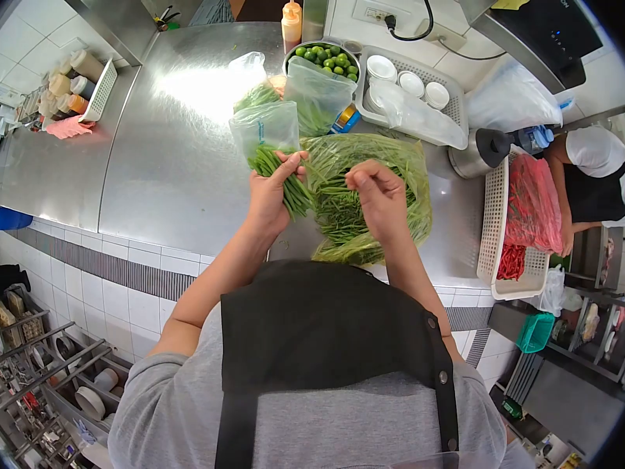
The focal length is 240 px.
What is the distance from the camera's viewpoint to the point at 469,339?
1.673 metres

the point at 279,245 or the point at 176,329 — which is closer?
the point at 176,329

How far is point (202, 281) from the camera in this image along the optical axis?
34.9 cm

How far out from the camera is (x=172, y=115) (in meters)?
0.533

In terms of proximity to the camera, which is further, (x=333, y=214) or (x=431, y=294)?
(x=333, y=214)

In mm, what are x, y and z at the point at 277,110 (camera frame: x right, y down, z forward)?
(-62, -227, 397)

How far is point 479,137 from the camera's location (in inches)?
18.52

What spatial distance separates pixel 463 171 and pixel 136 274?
2000mm

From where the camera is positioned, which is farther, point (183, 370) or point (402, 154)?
point (402, 154)

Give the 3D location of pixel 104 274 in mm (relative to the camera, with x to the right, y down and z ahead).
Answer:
(-1724, 337, 1423)

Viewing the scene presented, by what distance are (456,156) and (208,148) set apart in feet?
2.214

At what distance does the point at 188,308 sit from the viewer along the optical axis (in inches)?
13.46

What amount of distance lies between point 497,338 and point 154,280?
3.078 metres

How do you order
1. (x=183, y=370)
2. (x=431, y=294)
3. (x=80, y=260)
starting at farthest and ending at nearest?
1. (x=80, y=260)
2. (x=431, y=294)
3. (x=183, y=370)

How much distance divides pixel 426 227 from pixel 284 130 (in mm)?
364

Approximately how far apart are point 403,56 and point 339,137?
34.3 centimetres

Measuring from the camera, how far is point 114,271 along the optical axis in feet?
4.648

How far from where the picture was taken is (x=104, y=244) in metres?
1.369

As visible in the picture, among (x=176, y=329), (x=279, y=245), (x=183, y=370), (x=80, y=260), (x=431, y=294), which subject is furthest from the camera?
(x=80, y=260)

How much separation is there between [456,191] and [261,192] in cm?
60.8

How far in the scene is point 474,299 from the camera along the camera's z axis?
1.621 metres

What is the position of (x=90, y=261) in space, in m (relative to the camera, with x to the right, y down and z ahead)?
(-1.900, 0.236, 1.392)

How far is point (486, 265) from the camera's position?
1.830ft
